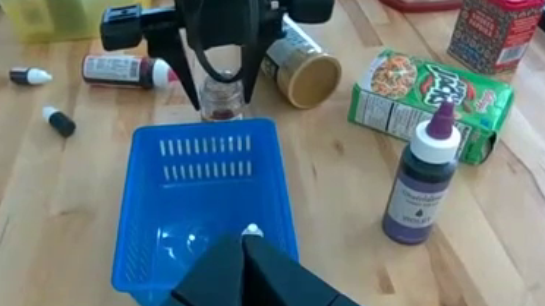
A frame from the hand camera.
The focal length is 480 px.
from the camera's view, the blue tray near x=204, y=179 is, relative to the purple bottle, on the left.
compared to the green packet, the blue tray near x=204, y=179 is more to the left in this shot.
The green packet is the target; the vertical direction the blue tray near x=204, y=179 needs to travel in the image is up.
